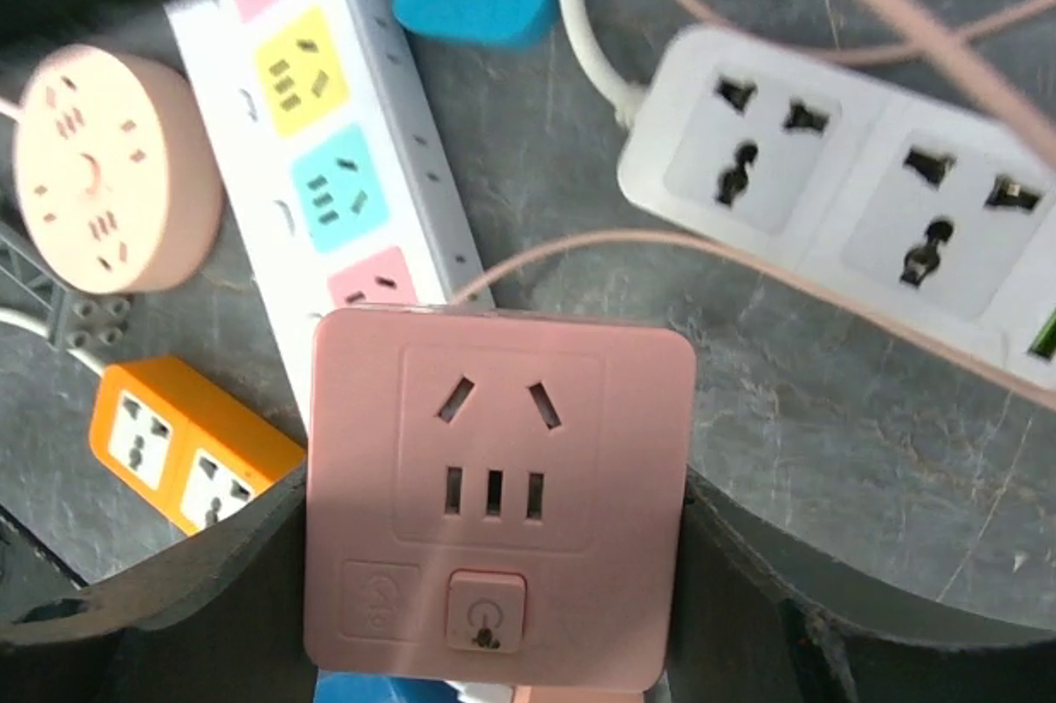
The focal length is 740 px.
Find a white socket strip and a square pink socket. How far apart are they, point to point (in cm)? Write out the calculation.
White socket strip: pixel (820, 168), depth: about 18.2 cm
Square pink socket: pixel (502, 433), depth: about 11.3 cm
Offset across the image: about 10.0 cm
Depth offset = 18.2 - 11.3 = 6.9 cm
Straight-line distance = sqrt(offset across the image^2 + depth offset^2) = sqrt(10.0^2 + 6.9^2) = 12.1 cm
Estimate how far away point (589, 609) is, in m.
0.12
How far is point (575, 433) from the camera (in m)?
0.11
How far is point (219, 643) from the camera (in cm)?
8.4
